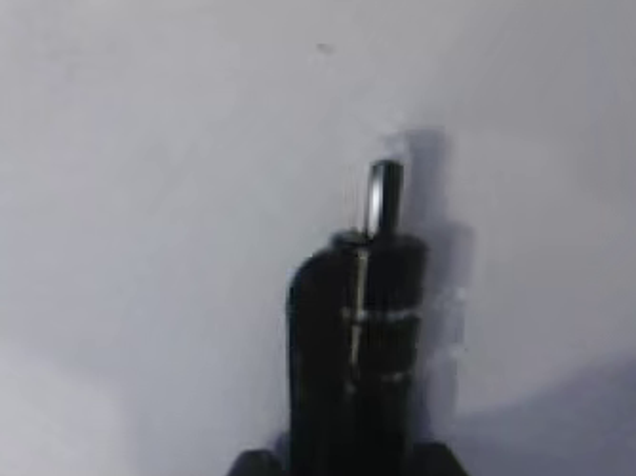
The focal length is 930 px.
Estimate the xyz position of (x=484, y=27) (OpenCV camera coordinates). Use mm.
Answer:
(19, -24, 108)

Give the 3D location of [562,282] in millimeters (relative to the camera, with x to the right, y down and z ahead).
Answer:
(29, 5, 112)

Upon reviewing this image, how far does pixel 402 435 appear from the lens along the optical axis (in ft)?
0.364

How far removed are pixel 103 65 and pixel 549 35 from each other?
0.174 ft

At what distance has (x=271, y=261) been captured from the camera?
11.7cm

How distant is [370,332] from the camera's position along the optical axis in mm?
106

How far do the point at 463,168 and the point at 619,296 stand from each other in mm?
24

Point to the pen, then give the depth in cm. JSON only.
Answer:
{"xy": [355, 435], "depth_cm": 10.8}

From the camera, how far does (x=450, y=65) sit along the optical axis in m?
0.110

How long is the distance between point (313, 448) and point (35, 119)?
0.053 m

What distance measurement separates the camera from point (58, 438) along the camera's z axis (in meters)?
0.125

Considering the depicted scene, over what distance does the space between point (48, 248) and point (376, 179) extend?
0.144 feet

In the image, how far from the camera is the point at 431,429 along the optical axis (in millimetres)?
117

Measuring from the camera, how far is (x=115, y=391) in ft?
0.403

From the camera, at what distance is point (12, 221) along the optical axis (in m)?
0.121
